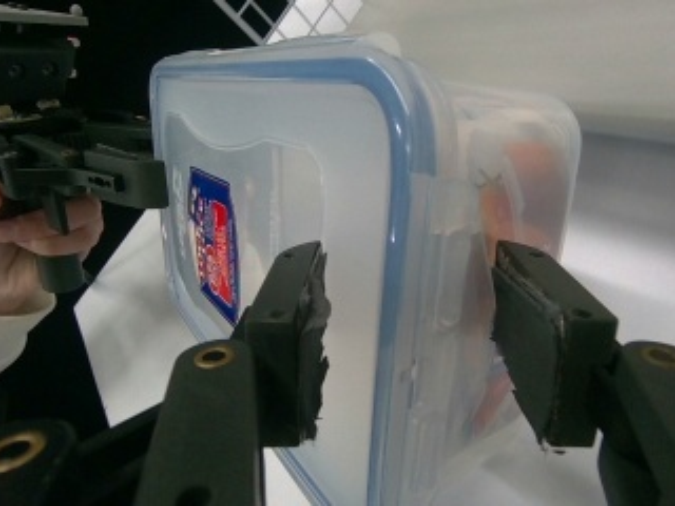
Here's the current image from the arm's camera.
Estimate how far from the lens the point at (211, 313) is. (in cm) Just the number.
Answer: 22.5
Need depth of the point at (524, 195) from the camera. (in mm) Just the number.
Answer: 101
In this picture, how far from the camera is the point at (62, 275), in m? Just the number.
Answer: 0.311
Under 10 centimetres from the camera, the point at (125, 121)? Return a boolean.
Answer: False
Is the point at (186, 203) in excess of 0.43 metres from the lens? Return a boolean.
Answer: False
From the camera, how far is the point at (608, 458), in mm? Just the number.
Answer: 65
